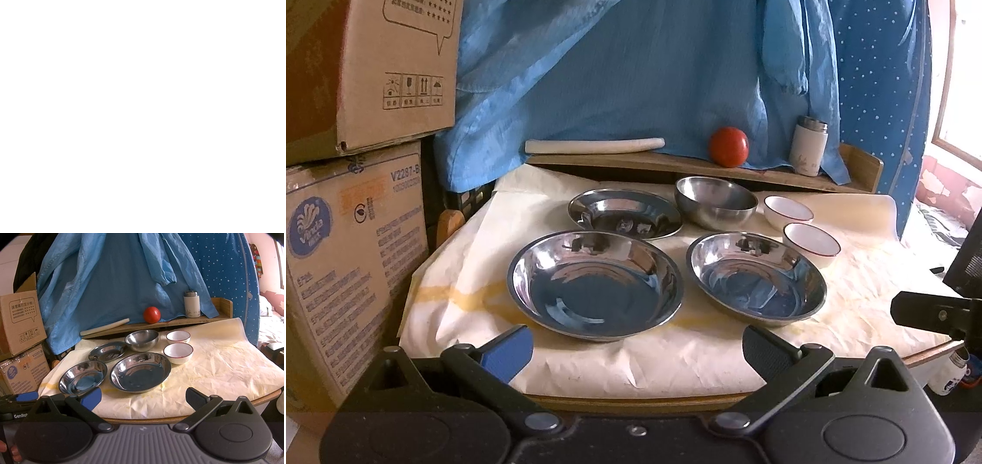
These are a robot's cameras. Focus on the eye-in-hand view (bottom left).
Query: Could a parallel gripper set to 20 centimetres close around the red tomato at (x=152, y=314)? True or false?
Result: true
Query: what is distance of the red tomato at (x=152, y=314) to the camera
No need to be exact. Don't use digits.
Result: forty-nine centimetres
Query: Depth of the white thermos cup at (x=191, y=304) from the viewer? No need to be exact. Don't use digits.
Result: forty-seven centimetres
